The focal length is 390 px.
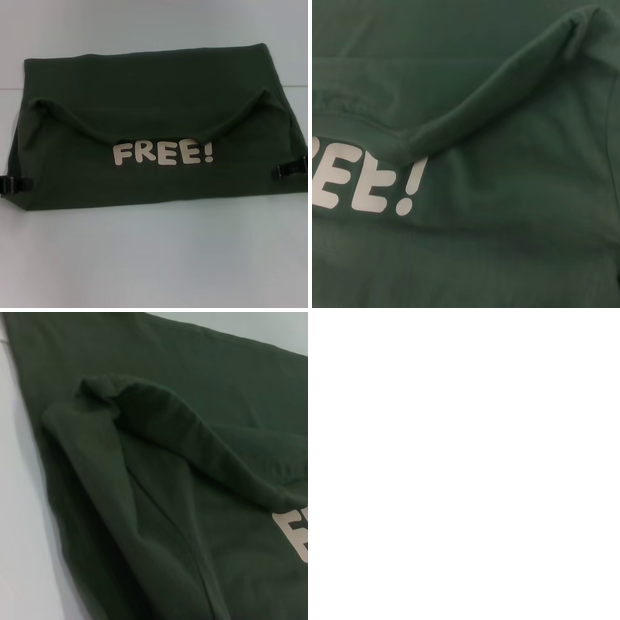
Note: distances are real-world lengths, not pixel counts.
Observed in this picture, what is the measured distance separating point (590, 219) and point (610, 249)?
20 mm

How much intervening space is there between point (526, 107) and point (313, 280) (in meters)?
0.195

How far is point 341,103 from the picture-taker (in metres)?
0.347

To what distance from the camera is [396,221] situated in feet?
0.903

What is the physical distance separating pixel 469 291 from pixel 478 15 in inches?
9.00

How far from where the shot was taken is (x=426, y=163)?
0.948 ft

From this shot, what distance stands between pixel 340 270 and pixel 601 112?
8.22 inches

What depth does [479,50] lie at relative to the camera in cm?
32.2

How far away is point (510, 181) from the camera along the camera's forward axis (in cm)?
26.0

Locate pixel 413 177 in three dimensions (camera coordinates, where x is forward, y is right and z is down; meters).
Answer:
(0.288, -0.039, 0.017)

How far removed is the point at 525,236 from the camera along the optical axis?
0.786 ft

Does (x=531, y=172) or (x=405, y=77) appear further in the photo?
(x=405, y=77)

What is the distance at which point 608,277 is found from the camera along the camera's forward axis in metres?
0.215

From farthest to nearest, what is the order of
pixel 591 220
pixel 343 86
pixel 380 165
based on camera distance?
pixel 343 86
pixel 380 165
pixel 591 220

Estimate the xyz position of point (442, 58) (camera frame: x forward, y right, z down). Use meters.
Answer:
(0.331, -0.020, -0.081)

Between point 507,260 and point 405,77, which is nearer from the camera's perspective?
point 507,260

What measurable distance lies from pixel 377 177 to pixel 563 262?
150 millimetres

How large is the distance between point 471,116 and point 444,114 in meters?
0.030

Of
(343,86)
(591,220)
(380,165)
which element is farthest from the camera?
(343,86)

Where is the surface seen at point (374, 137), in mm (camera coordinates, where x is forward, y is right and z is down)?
(316, -74, -14)

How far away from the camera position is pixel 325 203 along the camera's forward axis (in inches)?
11.95

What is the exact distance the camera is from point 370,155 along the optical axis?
310 mm

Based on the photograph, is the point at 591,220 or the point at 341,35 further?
the point at 341,35
